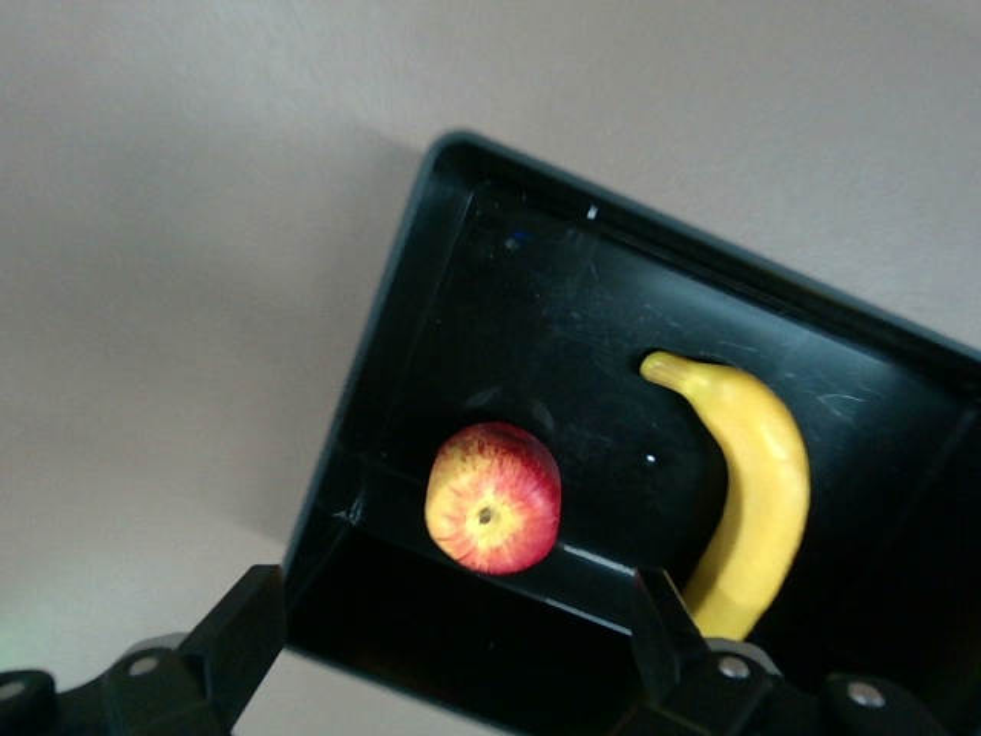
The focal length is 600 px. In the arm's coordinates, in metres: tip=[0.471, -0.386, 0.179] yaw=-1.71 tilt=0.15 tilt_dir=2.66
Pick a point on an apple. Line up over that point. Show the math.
Apple: pixel (495, 486)
Going straight down, the gripper lands at: (487, 440)
Gap right in the image ≈ 0.004 m
Gap up in the image ≈ -0.018 m
Image right, in the arm's axes = (cos(yaw), sin(yaw)) = (cos(-1.71), sin(-1.71)) = (-0.139, -0.990)
Image up, in the arm's axes = (-sin(yaw), cos(yaw)) = (0.990, -0.139)
Move = gap right × image right + gap up × image up = 0.004 × (-0.139, -0.990) + (-0.018) × (0.990, -0.139) = (-0.018, -0.001) m
Goal = tip + move = (0.471, -0.386) + (-0.018, -0.001) = (0.453, -0.387) m
Distance to move = √((-0.018)² + (-0.001)²) = 0.018 m
Already lined up (within 0.02 m)? 0.018 < 0.02, so yes
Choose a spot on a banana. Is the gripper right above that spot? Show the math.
Banana: pixel (744, 566)
Going straight down, the gripper lands at: (487, 440)
Gap right in the image ≈ 0.135 m
Gap up in the image ≈ -0.076 m
Image right, in the arm's axes = (cos(yaw), sin(yaw)) = (cos(-1.71), sin(-1.71)) = (-0.139, -0.990)
Image up, in the arm's axes = (-sin(yaw), cos(yaw)) = (0.990, -0.139)
Move = gap right × image right + gap up × image up = 0.135 × (-0.139, -0.990) + (-0.076) × (0.990, -0.139) = (-0.094, -0.123) m
Goal = tip + move = (0.471, -0.386) + (-0.094, -0.123) = (0.377, -0.509) m
Distance to move = √((-0.094)² + (-0.123)²) = 0.155 m
Lined up (within 0.02 m)? 0.155 ≥ 0.02, so no
